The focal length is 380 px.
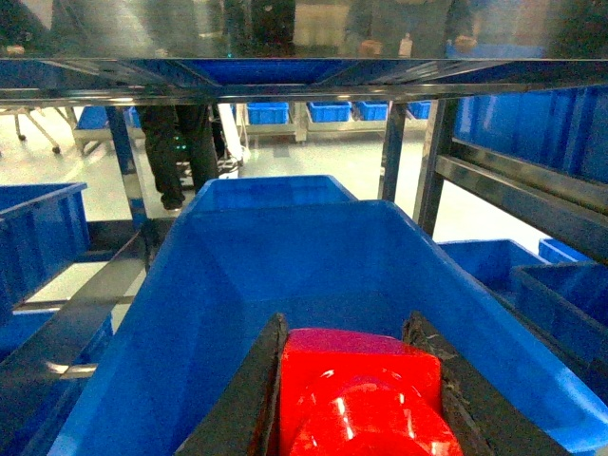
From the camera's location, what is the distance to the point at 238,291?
621mm

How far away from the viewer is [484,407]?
6.8 cm

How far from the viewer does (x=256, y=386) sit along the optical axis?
0.071 meters

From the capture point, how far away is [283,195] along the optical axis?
106.1cm

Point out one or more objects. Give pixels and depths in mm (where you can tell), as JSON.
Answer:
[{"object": "steel tier", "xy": [286, 90]}, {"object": "dark blue crate", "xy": [286, 257]}, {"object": "glossy red block", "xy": [366, 375], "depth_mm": 71}]

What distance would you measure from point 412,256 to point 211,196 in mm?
595

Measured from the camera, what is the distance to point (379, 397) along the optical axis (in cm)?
6.7

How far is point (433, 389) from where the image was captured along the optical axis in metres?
0.077

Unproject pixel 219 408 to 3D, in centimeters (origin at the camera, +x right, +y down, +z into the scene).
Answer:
(-1.6, 3.0, 6.8)

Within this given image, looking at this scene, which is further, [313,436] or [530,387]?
[530,387]

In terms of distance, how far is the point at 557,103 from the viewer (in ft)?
2.182

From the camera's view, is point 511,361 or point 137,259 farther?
point 137,259

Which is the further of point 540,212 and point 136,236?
point 136,236

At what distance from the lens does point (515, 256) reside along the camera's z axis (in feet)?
4.141

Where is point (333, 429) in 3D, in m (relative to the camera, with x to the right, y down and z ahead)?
(0.004, 0.032, 0.063)

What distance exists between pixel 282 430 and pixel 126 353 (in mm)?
270

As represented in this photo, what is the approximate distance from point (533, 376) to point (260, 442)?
0.272 metres

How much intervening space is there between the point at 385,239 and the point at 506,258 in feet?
2.919
